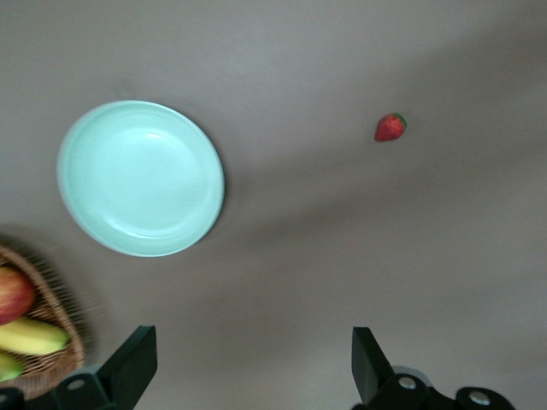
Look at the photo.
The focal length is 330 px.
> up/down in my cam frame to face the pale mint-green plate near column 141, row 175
Up
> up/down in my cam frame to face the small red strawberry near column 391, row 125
Up
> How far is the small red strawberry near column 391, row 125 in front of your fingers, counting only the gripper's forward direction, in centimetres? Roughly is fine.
Approximately 25 cm
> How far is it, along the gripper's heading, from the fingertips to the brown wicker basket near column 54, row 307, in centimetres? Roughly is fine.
Approximately 27 cm
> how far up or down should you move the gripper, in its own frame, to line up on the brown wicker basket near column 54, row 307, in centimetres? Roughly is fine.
10 cm down
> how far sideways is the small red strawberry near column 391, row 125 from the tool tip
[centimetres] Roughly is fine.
15 cm to the right
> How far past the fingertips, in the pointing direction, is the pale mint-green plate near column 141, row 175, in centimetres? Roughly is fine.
Approximately 27 cm
